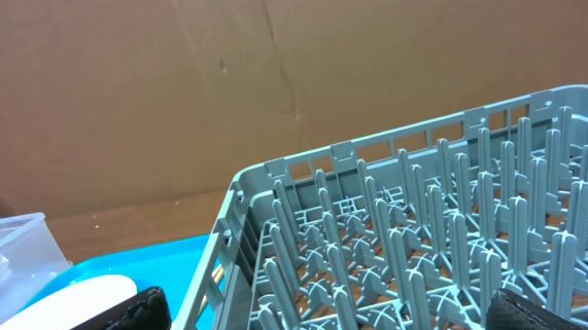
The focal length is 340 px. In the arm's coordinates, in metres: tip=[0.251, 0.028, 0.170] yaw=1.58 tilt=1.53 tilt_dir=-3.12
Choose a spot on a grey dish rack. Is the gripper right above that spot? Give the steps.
Grey dish rack: pixel (454, 196)
Where the gripper would land: below the image
Offset right in the image ≈ 0.127 m
Offset up in the image ≈ 0.312 m
Image right, in the arm's axes = (cos(yaw), sin(yaw)) = (cos(1.58), sin(1.58)) = (-0.009, 1.000)
Image up, in the arm's axes = (-sin(yaw), cos(yaw)) = (-1.000, -0.009)
Move = offset right × image right + offset up × image up = 0.127 × (-0.009, 1.000) + 0.312 × (-1.000, -0.009) = (-0.313, 0.124) m
New position = tip + move = (0.251, 0.028) + (-0.313, 0.124) = (-0.062, 0.152) m
Distance to move = √((-0.313)² + 0.124²) = 0.337 m
Lined up (within 0.02 m)? 0.337 ≥ 0.02, so no
